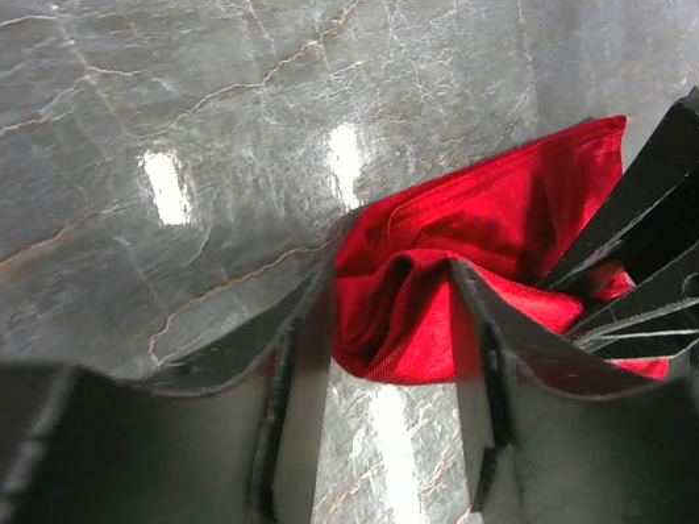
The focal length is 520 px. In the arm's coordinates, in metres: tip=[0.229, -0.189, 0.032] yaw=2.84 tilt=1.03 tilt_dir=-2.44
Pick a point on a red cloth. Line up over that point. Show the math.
Red cloth: at (508, 213)
Where the gripper would land: (363, 268)
Gap right in the image ~ 0.086 m
Gap up in the image ~ 0.011 m
Image right, in the arm's axes = (cos(yaw), sin(yaw)) = (cos(2.84), sin(2.84)) = (-0.955, 0.297)
Image up, in the arm's axes = (-sin(yaw), cos(yaw)) = (-0.297, -0.955)
Move = gap right * image right + gap up * image up = 0.086 * (-0.955, 0.297) + 0.011 * (-0.297, -0.955) = (-0.085, 0.015) m
New position = tip + move = (0.229, -0.189) + (-0.085, 0.015) = (0.144, -0.174) m
Length of the move = sqrt((-0.085)**2 + 0.015**2) = 0.086 m
Lined up before the move (within 0.02 m)? 0.086 >= 0.02, so no
